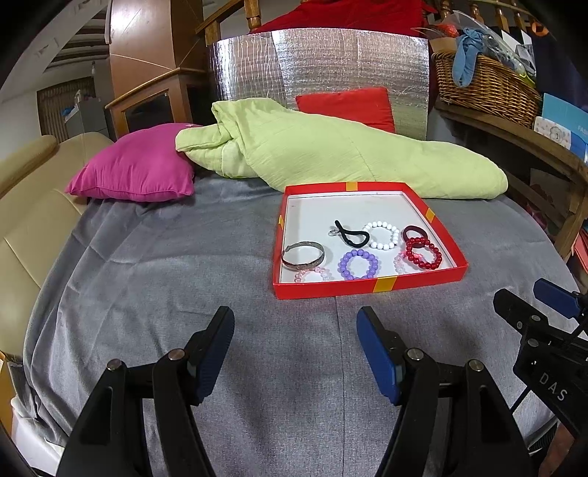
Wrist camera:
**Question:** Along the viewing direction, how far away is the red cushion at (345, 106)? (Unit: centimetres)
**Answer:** 79.6 cm.

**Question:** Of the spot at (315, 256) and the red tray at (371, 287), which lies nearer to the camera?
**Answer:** The red tray at (371, 287).

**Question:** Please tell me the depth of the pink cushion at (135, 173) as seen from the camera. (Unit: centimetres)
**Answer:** 44.1 cm.

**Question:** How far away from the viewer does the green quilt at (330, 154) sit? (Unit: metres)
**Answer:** 0.440 m.

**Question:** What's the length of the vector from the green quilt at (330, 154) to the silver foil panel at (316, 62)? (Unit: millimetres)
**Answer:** 683 mm.

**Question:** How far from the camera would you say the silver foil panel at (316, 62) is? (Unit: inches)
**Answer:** 28.5 in.

